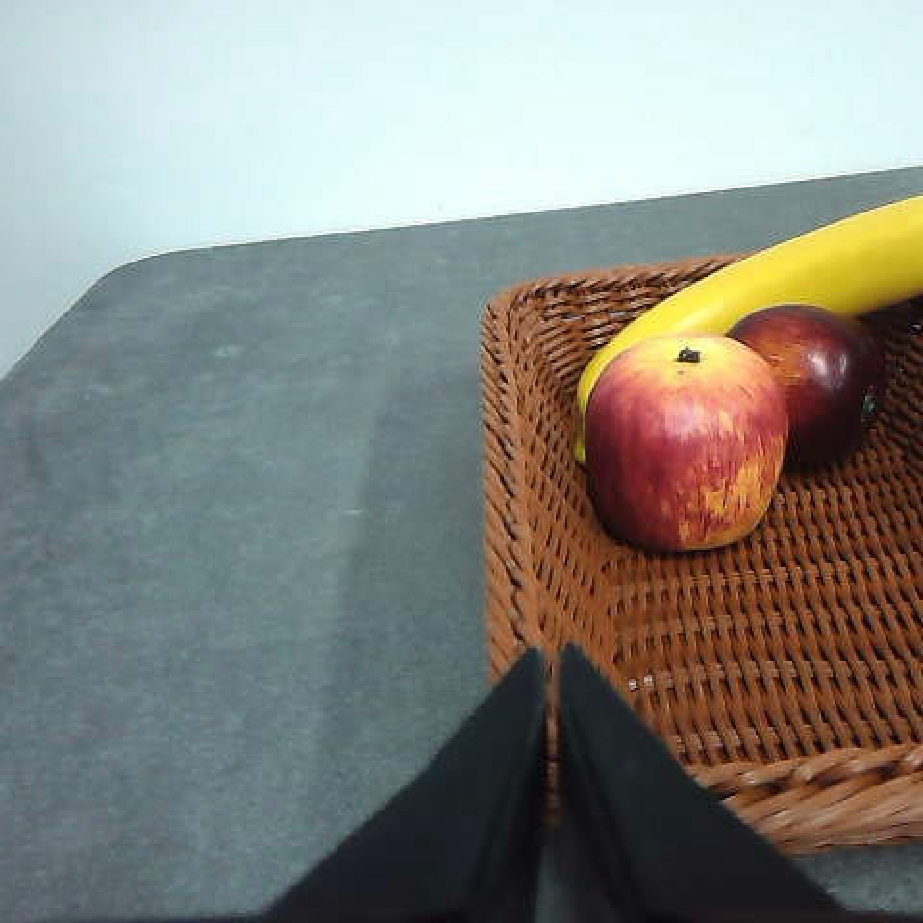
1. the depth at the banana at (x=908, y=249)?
13.2 in.
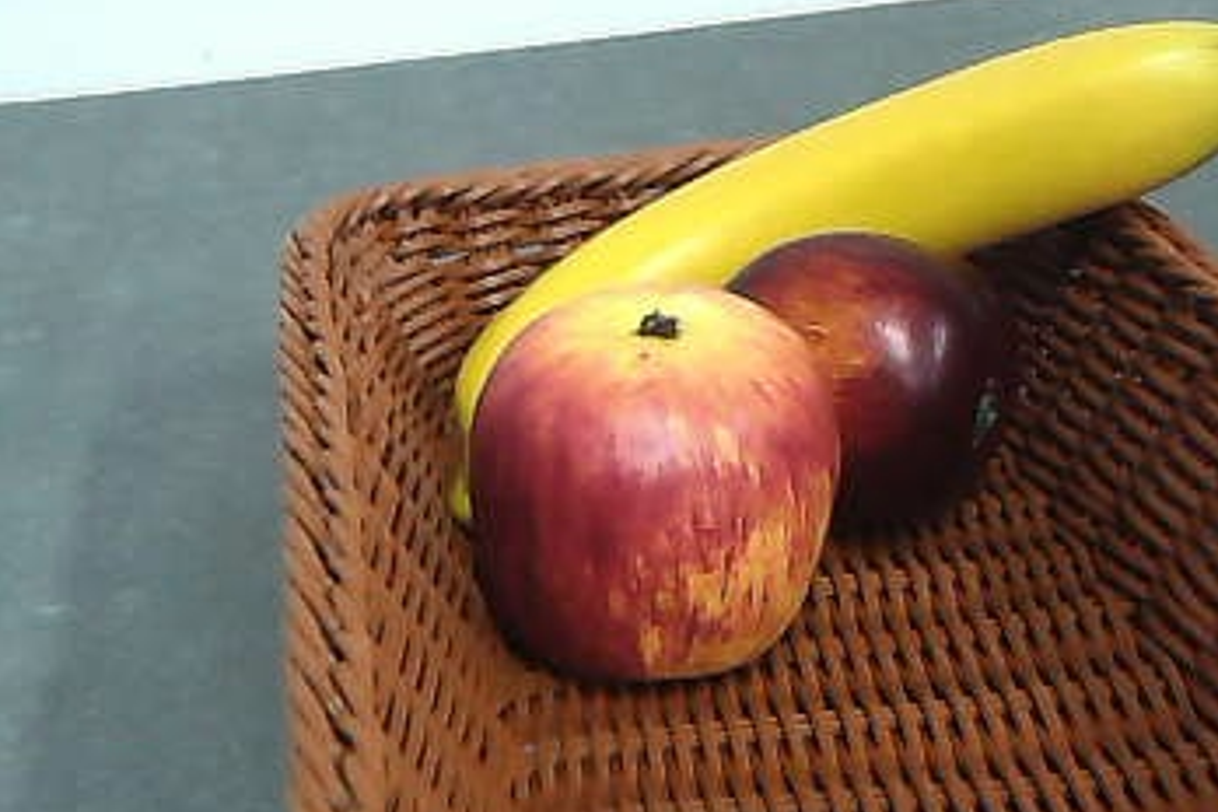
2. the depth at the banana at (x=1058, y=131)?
13.2 in.
